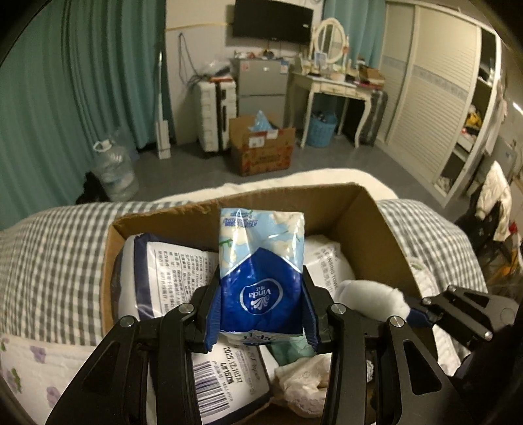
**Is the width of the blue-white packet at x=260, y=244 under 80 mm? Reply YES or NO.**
YES

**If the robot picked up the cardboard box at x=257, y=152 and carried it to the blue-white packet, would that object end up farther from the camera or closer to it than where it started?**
closer

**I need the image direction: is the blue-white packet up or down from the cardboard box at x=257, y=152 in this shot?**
down

